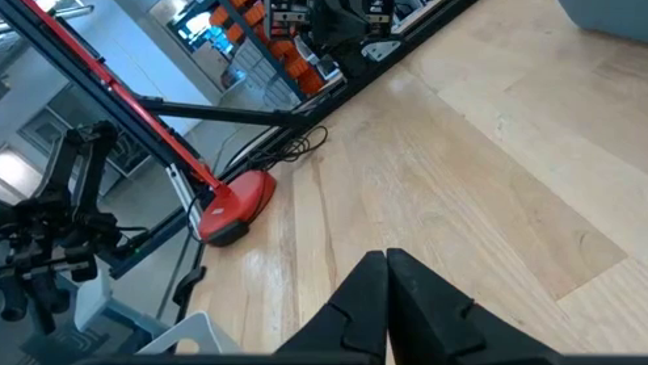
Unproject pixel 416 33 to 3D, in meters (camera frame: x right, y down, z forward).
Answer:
(0.143, -0.229, 0.654)

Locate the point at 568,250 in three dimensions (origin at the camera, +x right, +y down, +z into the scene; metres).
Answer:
(0.134, 0.037, 0.225)

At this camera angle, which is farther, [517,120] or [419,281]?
[517,120]

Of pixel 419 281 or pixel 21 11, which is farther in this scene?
pixel 21 11

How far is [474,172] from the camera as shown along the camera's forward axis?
0.325 meters

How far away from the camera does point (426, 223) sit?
315 mm

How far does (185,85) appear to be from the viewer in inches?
189.39

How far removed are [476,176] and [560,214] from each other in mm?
80

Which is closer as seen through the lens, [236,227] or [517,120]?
[517,120]

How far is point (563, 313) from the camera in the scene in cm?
20.2

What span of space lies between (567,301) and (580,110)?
0.529 ft

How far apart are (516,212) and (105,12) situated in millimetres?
5199

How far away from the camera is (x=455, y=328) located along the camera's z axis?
0.209ft

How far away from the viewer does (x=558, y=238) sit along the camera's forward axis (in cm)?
23.5

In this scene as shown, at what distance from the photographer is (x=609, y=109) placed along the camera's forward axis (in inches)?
11.16

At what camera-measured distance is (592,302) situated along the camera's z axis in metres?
0.196

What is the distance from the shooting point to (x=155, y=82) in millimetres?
4756

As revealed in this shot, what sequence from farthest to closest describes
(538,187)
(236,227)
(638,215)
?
(236,227) → (538,187) → (638,215)

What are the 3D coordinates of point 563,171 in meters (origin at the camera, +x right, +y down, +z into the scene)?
(0.156, -0.007, 0.270)

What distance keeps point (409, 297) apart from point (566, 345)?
0.164 metres

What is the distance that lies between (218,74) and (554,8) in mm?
4486

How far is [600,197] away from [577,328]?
8.5 centimetres

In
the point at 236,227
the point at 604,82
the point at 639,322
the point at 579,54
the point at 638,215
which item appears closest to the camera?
the point at 639,322
